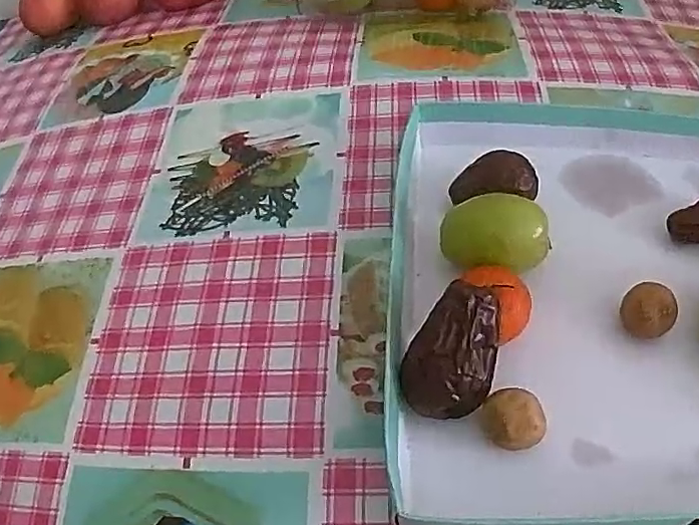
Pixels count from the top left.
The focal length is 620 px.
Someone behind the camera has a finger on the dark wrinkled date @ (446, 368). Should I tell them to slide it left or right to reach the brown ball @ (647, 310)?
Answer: right
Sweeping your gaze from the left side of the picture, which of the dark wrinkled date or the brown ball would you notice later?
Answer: the brown ball
